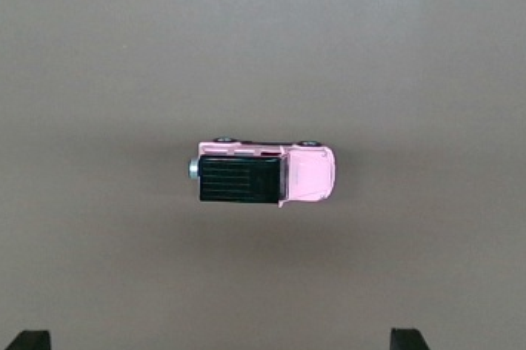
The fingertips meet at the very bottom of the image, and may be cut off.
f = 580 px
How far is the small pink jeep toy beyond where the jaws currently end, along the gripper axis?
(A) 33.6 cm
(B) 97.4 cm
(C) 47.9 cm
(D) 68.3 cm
(A)
